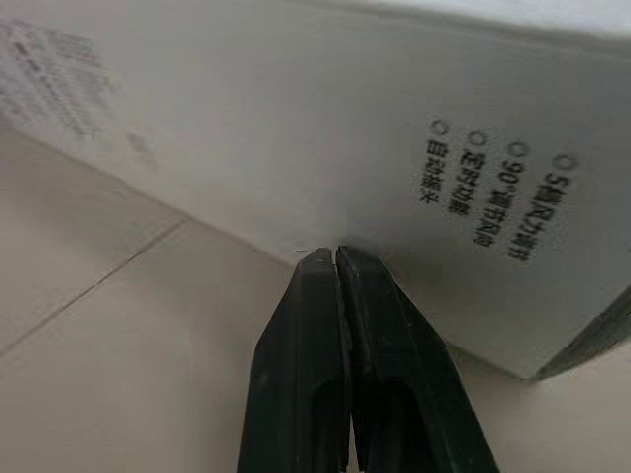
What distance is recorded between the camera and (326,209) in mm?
89

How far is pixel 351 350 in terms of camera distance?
64 mm

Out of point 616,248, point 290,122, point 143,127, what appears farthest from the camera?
point 143,127

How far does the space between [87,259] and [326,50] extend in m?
0.115

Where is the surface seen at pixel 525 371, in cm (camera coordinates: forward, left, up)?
(9.1, -5.0, -3.2)

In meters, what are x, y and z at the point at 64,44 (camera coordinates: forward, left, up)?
(0.109, 0.072, 0.055)

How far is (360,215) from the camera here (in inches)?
3.33

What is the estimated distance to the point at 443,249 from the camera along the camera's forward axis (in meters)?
0.077

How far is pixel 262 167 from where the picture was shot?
9.2 centimetres

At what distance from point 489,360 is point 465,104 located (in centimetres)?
6.9

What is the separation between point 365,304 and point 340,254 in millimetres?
19

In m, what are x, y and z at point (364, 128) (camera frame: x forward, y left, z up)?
(0.068, -0.009, 0.019)

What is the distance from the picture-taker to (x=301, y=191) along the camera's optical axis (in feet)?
0.295

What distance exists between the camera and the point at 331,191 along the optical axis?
0.275ft

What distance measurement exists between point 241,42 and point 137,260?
88 mm

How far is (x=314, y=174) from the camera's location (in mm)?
83

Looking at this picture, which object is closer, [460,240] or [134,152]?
[460,240]

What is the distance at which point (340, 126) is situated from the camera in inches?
2.80

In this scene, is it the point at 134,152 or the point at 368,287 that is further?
the point at 134,152

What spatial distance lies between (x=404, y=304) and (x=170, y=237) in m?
0.097

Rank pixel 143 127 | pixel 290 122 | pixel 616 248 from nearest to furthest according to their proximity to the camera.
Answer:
pixel 616 248
pixel 290 122
pixel 143 127

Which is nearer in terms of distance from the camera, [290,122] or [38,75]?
[290,122]

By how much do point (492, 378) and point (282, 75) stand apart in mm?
88
